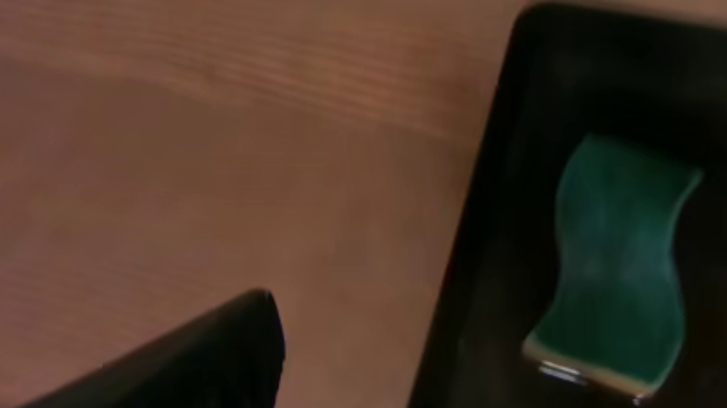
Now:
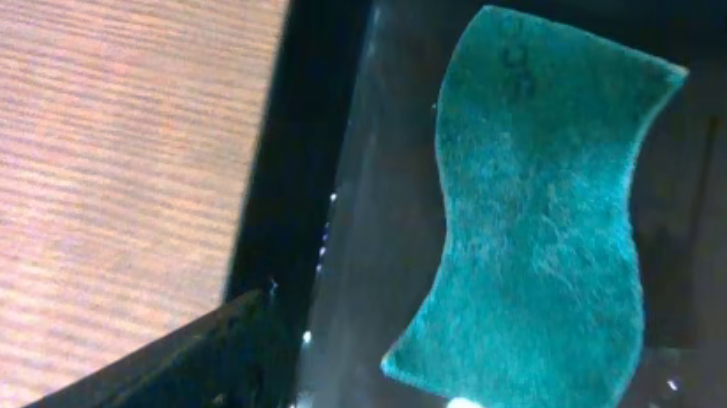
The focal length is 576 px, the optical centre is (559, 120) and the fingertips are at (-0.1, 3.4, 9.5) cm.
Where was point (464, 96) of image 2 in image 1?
[577, 186]
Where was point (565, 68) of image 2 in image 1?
[634, 169]
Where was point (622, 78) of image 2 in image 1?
[666, 175]
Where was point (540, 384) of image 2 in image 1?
[625, 348]
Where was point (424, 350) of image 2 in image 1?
[553, 330]
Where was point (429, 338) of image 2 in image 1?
[557, 323]
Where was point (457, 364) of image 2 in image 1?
[573, 337]
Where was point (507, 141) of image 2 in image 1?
[602, 210]
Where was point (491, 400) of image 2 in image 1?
[595, 357]
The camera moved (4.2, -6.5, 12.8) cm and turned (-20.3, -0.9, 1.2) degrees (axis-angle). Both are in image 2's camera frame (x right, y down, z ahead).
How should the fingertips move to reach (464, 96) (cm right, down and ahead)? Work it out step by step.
Same point in image 1: (577, 186)
Lens distortion: small
Without the rotation = (577, 186) rotated by (20.3, 0.9, -1.2) degrees = (586, -22)
Parallax in x = 586 - 464 = 122 px
Pixels from centre = 586 - 559 = 27 px
Depth = (focal length · move right - pixels from centre · move ahead) / parallax = (576 · 4.2 - 27 · 12.8) / 122 = (2419.2 - 345.6) / 122 = 2073.6 / 122 = 17.0 cm
Right of the camera = (x - centre x) · depth / focal length = (464 - 559) · 17.0 / 576 = -2.8 cm
Down from the camera = (y - centre y) · depth / focal length = (96 - 120) · 17.0 / 576 = -0.7 cm
Offset = (right, down, depth) - fingertips = (-2.8, -0.7, 17.0) - (-0.1, 3.4, 9.5) = (-2.7, -4.1, 7.5) cm
If I closed now, would that point be between the fingertips? no
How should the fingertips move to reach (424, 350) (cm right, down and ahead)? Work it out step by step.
Same point in image 1: (553, 330)
Lens distortion: small
Without the rotation = (553, 330) rotated by (20.3, 0.9, -1.2) degrees = (564, 117)
Parallax in y = 117 - 350 = -233 px
Pixels from centre = 117 - 120 = -3 px
Depth = (focal length · move down - pixels from centre · move ahead) / parallax = (576 · (-6.5) - (-3) · 12.8) / (-233) = (-3744 - (-38.4)) / (-233) = -3705.6 / (-233) = 15.9 cm
Right of the camera = (x - centre x) · depth / focal length = (424 - 559) · 15.9 / 576 = -3.7 cm
Down from the camera = (y - centre y) · depth / focal length = (350 - 120) · 15.9 / 576 = 6.3 cm
Offset = (right, down, depth) - fingertips = (-3.7, 6.3, 15.9) - (-0.1, 3.4, 9.5) = (-3.6, 2.9, 6.4) cm
If I closed now, would that point be between the fingertips? no
